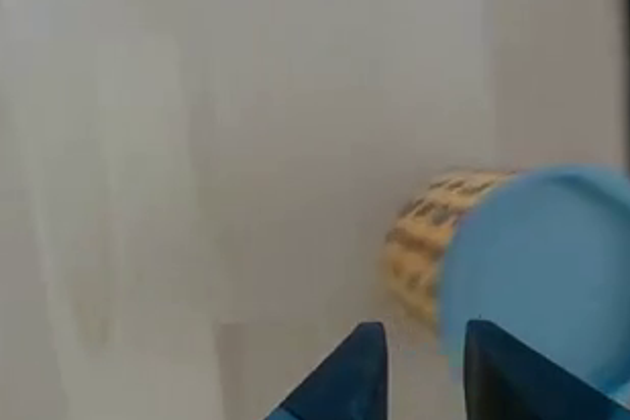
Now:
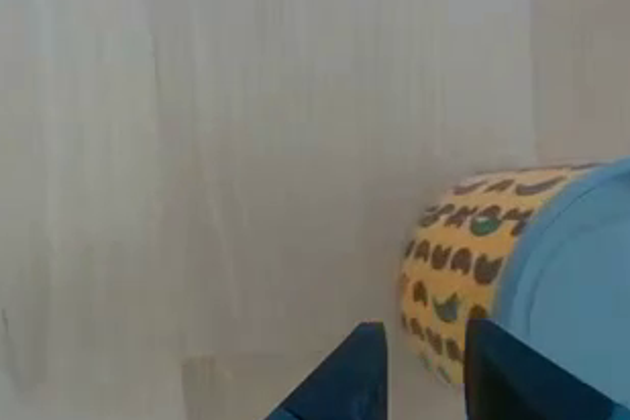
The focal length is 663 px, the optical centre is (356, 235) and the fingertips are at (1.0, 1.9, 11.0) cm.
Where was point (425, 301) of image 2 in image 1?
[400, 276]
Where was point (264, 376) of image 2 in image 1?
[279, 338]
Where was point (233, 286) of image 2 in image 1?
[251, 266]
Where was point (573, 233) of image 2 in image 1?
[501, 228]
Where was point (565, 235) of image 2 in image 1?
[494, 230]
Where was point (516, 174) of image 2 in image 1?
[470, 174]
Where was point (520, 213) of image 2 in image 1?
[459, 210]
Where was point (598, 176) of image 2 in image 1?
[518, 181]
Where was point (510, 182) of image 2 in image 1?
[462, 183]
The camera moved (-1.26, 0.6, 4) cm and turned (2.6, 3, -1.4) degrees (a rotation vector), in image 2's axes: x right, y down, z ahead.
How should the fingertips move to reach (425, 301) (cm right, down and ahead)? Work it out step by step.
Match in image 1: (400, 276)
Lens distortion: small
With the camera's turn undone = (400, 276) rotated by (-2.6, -3, 1.4) degrees = (364, 307)
Disparity in x = 364 - 425 = -61 px
Pixels from centre = 364 - 356 = 8 px
Depth = (focal length × move right - pixels from centre × move ahead) / disparity = (663 × (-1.26) - 8 × 4) / (-61) = (-835.38 - 32) / (-61) = -867.38 / (-61) = 14.2 cm
Right of the camera = (x - centre x) × depth / focal length = (425 - 356) × 14.2 / 663 = 1.5 cm
Down from the camera = (y - centre y) × depth / focal length = (301 - 235) × 14.2 / 663 = 1.4 cm
From the fingertips = (right, down, depth) - fingertips = (1.5, 1.4, 14.2) - (1.0, 1.9, 11.0) = (0.5, -0.5, 3.2) cm
Would closing now pinch that exact spot? no
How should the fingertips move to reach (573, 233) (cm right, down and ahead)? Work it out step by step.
Match in image 1: (501, 228)
Lens distortion: small
With the camera's turn undone = (501, 228) rotated by (-2.6, -3, 1.4) degrees = (465, 261)
Disparity in x = 465 - 573 = -108 px
Pixels from centre = 465 - 356 = 109 px
Depth = (focal length × move right - pixels from centre × move ahead) / disparity = (663 × (-1.26) - 109 × 4) / (-108) = (-835.38 - 436) / (-108) = -1271.38 / (-108) = 11.8 cm
Right of the camera = (x - centre x) × depth / focal length = (573 - 356) × 11.8 / 663 = 3.9 cm
Down from the camera = (y - centre y) × depth / focal length = (233 - 235) × 11.8 / 663 = 0.0 cm
From the fingertips = (right, down, depth) - fingertips = (3.9, 0.0, 11.8) - (1.0, 1.9, 11.0) = (2.9, -1.9, 0.8) cm
Would closing now pinch that exact spot? maybe
